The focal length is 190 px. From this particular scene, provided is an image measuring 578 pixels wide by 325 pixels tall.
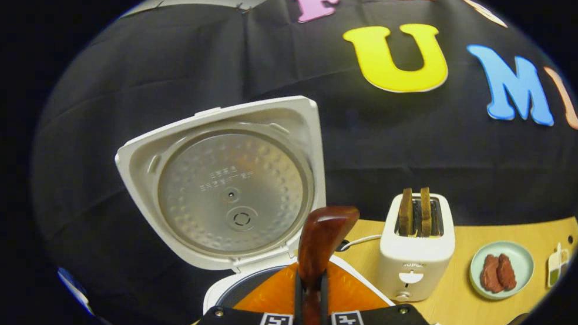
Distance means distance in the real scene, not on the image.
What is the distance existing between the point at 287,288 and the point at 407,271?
0.225 metres

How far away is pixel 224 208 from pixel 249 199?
31 mm

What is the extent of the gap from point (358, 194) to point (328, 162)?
184 millimetres

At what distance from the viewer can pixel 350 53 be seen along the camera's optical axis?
0.534 m

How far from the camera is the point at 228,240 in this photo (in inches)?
8.05

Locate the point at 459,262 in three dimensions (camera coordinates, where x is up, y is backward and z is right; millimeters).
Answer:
(-254, -239, 394)

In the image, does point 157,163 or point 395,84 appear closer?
point 157,163

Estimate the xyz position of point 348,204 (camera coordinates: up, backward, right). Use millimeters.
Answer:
(-192, -716, 238)

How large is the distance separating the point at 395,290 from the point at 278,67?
0.912 meters

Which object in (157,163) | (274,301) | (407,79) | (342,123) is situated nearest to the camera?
(274,301)

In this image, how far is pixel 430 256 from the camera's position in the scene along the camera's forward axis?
172 mm

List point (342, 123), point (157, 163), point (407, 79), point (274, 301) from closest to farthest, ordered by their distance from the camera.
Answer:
point (274, 301) < point (157, 163) < point (407, 79) < point (342, 123)

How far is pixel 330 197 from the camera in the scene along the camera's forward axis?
0.748 metres

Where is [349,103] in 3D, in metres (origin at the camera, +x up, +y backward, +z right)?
(0.235, -0.594, 0.199)

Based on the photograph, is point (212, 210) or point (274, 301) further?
point (212, 210)

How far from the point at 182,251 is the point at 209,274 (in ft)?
2.726

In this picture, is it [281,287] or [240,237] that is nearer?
[281,287]

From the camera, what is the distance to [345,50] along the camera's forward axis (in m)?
0.540

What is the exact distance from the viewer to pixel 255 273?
0.707 feet

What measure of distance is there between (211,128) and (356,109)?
54.7cm

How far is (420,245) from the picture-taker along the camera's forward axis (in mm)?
197

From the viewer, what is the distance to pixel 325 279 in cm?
9.2

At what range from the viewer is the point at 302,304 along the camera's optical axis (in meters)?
0.072
